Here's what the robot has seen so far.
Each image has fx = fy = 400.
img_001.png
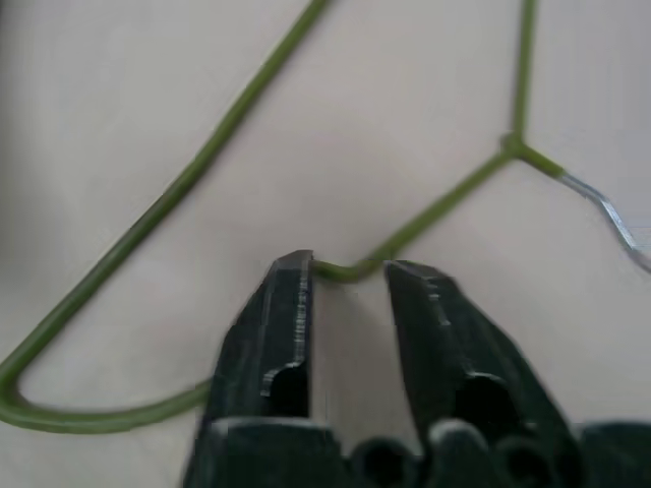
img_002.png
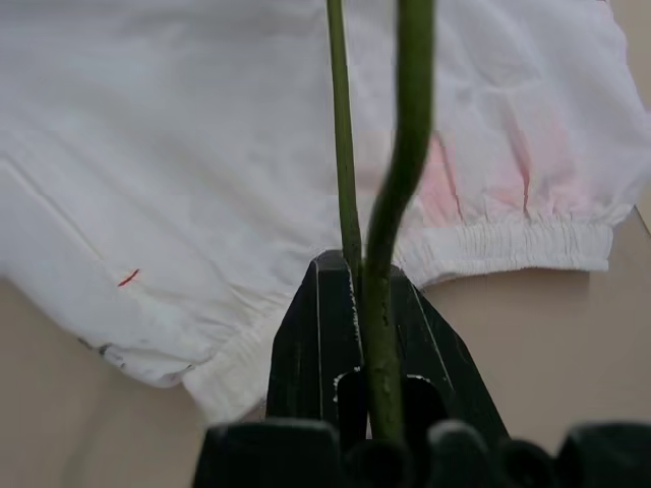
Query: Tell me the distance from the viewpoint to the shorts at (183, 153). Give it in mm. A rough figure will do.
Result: 204 millimeters
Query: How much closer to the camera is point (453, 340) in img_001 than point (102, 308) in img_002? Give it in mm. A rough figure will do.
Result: 89 millimeters
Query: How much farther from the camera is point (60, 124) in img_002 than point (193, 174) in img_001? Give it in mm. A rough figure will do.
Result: 80 millimeters
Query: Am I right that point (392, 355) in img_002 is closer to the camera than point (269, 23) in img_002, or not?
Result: yes
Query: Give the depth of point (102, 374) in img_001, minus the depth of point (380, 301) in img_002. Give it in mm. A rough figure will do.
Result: 31 millimeters
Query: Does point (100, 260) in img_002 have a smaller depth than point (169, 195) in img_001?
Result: no
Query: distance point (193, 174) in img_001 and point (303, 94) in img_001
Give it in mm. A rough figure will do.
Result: 45 millimeters
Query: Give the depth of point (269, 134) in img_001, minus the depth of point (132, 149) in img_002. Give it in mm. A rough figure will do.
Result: -75 millimeters
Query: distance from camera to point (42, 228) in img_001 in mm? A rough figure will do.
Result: 107 millimeters
